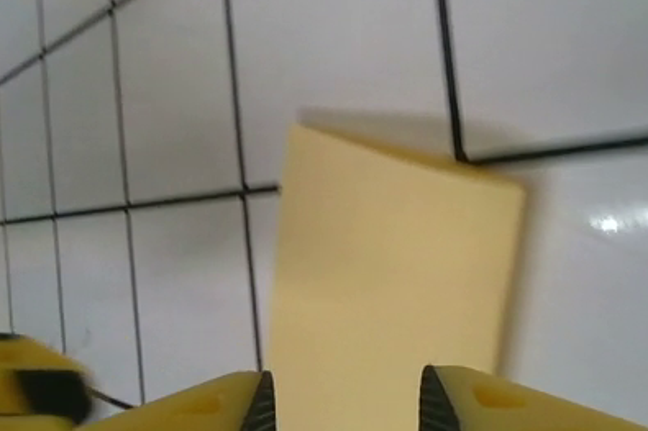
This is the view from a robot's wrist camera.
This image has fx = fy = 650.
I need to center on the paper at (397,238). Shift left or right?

I'd say right.

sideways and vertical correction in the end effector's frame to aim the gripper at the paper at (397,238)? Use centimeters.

It's 1.6 centimeters right and 3.2 centimeters down.

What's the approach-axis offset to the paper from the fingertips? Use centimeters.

Estimated 9.2 centimeters.

